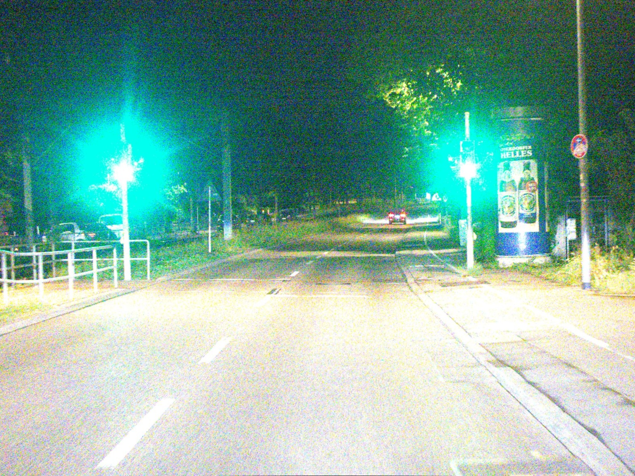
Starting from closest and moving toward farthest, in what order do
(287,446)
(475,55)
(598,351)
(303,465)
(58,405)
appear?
1. (303,465)
2. (287,446)
3. (58,405)
4. (598,351)
5. (475,55)

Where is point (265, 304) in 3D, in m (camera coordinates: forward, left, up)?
(23.54, 0.90, -1.15)

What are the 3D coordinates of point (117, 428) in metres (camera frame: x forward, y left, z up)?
(9.97, 1.47, -1.39)

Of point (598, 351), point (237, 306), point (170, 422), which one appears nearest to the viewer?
point (170, 422)

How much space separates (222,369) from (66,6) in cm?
5417

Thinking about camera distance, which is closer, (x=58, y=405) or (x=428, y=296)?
(x=58, y=405)

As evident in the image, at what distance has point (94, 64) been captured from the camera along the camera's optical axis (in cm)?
6372

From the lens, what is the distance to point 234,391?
12.1 meters

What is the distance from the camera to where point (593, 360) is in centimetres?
1355

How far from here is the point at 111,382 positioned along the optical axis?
12.9 meters

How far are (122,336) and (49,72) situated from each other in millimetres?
49365

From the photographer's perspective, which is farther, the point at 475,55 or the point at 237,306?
the point at 475,55

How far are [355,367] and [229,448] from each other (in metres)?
5.20

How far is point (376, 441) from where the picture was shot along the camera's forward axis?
31.2 feet

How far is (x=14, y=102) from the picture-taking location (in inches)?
2628

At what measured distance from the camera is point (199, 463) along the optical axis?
858cm

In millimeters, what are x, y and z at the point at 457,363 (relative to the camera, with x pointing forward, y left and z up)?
(14638, -1510, -1340)

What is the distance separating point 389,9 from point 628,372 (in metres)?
43.2

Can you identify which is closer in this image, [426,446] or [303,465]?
[303,465]

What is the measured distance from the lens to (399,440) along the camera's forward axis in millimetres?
9419

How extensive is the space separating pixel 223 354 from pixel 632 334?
192 inches

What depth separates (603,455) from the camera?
847 cm

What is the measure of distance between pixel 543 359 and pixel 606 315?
17.2 feet
